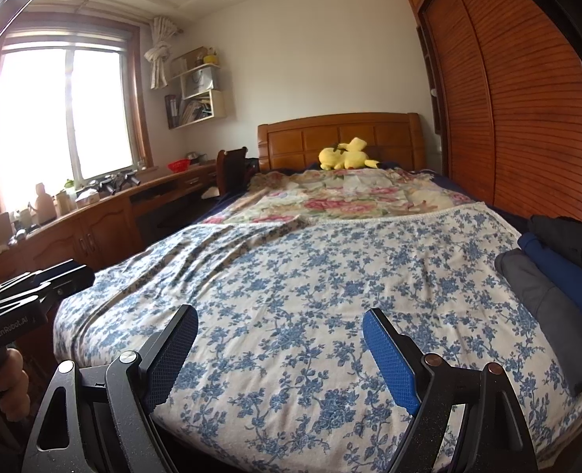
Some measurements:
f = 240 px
Query: Out of point <230, 68> and point <252, 221>, which is closer in?
Result: point <252, 221>
Query: Now determine: point <464, 149> or point <471, 228>, which is farther from the camera?
Result: point <464, 149>
Query: Depth check: which is nearer the camera, point <206, 234> or point <184, 63>?
Result: point <206, 234>
Query: What distance separates point <345, 181> from the camera in cm? A rough figure will do. Digits only.
Result: 163
